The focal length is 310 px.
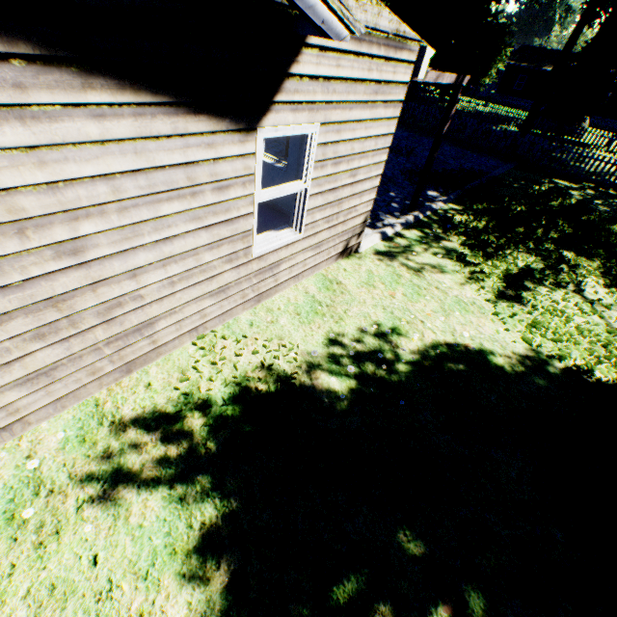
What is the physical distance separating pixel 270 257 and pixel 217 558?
3.49 meters

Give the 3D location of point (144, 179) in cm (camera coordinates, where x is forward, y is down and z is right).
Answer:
(266, -111, -142)

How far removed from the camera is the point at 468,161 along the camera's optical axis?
48.4ft

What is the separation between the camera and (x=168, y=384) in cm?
373

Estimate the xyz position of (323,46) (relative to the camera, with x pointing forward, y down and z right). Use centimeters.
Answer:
(331, -281, 16)

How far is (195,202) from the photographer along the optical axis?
3.16 m

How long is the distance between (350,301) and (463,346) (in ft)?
6.48

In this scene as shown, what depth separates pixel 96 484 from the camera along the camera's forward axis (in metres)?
2.87

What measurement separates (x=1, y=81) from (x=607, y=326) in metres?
8.96

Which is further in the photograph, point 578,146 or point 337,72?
point 578,146

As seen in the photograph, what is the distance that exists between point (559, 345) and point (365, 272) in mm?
3618

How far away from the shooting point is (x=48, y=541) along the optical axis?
8.29 feet

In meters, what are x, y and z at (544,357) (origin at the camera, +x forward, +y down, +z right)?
(5.12, 0.81, 3.91)

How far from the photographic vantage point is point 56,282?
2.58 metres

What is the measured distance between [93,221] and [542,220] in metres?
12.1

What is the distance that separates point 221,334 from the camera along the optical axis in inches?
175

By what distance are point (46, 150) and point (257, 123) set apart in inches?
74.1

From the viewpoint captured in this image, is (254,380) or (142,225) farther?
(254,380)

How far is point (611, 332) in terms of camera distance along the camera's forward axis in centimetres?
591

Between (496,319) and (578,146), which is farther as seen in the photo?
(578,146)

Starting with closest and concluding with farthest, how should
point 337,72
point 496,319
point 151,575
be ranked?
point 151,575 < point 337,72 < point 496,319

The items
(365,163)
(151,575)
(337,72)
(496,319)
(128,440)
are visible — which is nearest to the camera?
(151,575)

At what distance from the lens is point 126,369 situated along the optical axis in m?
3.66
